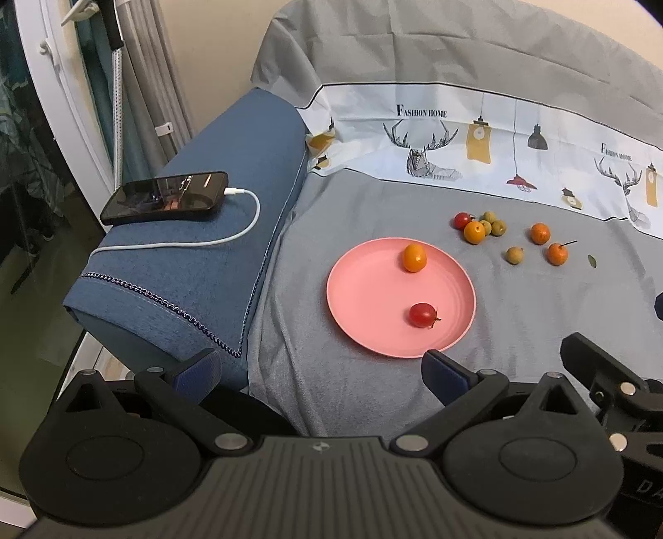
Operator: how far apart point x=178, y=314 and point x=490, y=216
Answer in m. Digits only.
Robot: 0.51
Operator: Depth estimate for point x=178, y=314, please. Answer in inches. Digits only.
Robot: 10
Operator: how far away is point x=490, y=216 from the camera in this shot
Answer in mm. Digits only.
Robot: 484
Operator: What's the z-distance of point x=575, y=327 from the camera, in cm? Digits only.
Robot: 34
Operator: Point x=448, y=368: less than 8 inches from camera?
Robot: Yes
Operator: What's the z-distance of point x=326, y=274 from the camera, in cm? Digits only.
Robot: 43
